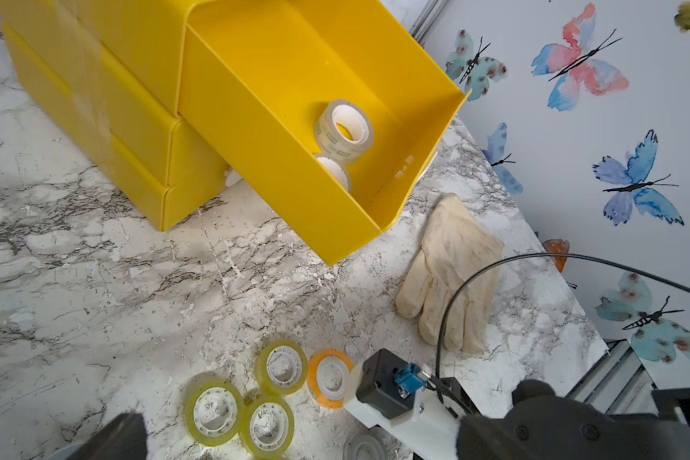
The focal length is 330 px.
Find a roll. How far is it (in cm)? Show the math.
Position in the image: (344, 149)
Edges: (321, 114), (366, 151)
Apparent size = √((366 - 321)² + (151 - 114)²) = 58 px
Actual size ≈ 4.3 cm
Depth = focal length · actual size / apparent size = 330 · 4.3 / 58 = 24.5 cm
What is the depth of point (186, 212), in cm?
34.2
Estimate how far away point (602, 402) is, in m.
0.50
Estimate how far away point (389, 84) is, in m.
0.31
